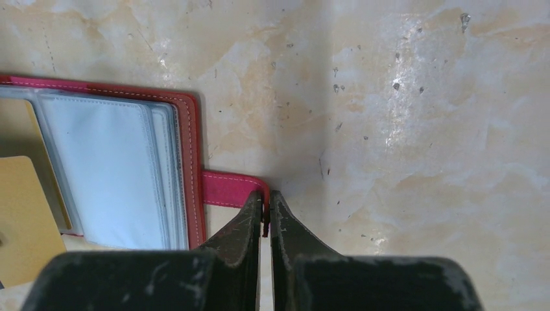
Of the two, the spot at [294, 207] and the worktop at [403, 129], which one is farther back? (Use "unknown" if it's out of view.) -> The farther one is the spot at [294, 207].
